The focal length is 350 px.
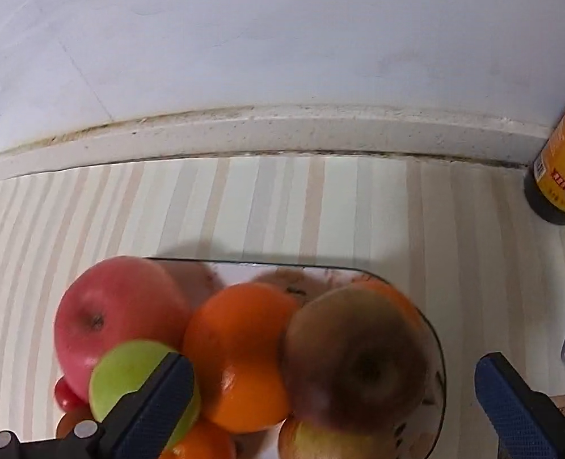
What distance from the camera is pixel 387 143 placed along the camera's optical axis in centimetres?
27.4

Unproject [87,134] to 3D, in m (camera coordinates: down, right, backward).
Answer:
(-0.098, -0.202, -0.306)

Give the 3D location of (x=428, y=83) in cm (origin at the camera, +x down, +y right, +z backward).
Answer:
(-11.0, 10.3, -22.3)

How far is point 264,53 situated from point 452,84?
0.138 metres

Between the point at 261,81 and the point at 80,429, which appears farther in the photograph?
the point at 261,81

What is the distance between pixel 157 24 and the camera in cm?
20.0

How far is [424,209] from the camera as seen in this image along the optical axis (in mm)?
256

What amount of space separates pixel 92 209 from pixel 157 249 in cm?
10.2

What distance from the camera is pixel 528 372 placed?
18.8 cm

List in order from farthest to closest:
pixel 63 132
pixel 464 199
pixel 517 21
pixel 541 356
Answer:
1. pixel 63 132
2. pixel 464 199
3. pixel 541 356
4. pixel 517 21

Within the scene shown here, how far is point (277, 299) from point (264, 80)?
164mm

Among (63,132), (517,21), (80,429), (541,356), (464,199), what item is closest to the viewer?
(80,429)

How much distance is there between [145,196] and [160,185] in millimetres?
18

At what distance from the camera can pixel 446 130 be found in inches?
9.73

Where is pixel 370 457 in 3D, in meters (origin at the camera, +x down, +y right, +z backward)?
(0.108, 0.038, -0.135)

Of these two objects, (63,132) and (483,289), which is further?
(63,132)

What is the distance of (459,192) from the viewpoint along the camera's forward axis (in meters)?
0.257

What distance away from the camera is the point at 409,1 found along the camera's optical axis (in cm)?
16.6

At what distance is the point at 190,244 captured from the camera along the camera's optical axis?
27.7 cm

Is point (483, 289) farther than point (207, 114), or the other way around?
point (207, 114)

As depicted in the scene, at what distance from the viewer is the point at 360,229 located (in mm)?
258

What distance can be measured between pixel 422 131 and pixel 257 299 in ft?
0.613

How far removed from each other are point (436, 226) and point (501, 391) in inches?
7.41
